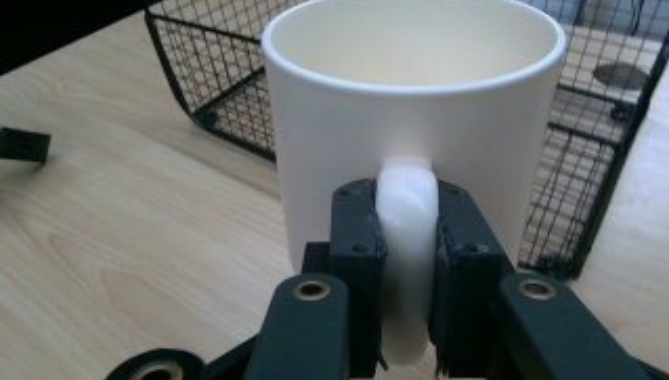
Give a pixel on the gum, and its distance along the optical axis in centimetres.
gum not visible
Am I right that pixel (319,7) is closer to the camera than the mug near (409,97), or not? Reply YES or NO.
NO
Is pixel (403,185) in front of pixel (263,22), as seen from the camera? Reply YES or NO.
YES
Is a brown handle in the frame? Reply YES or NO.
NO
